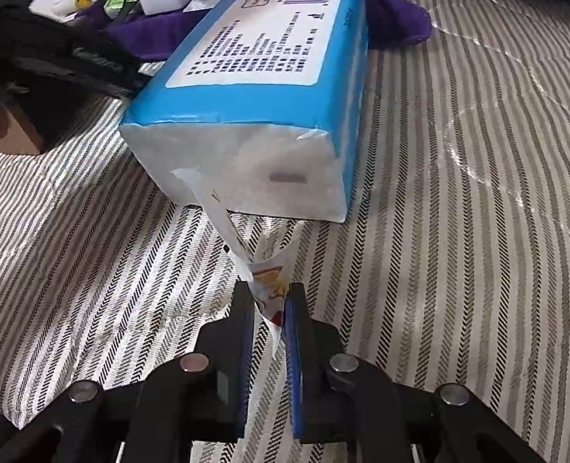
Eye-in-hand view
The spot at x=38, y=373 from the spot at x=472, y=350, distance (centimeters)? Digits only.
19.8
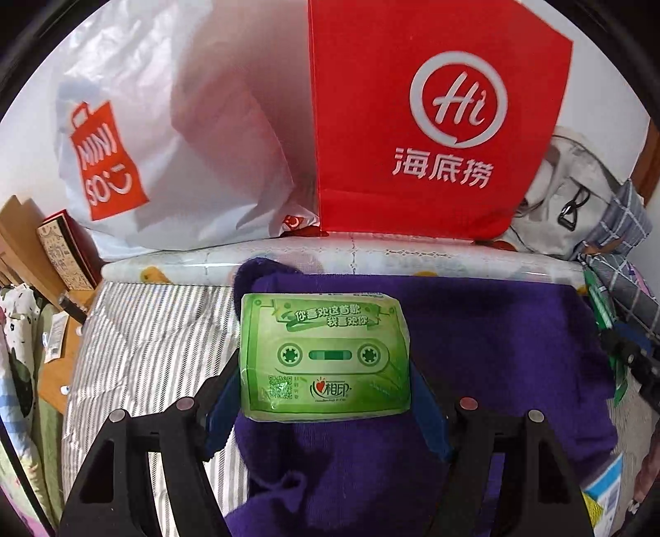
The spot at x=309, y=222 from the spot at x=255, y=92, distance (centimeters)? Digits only.
14.7
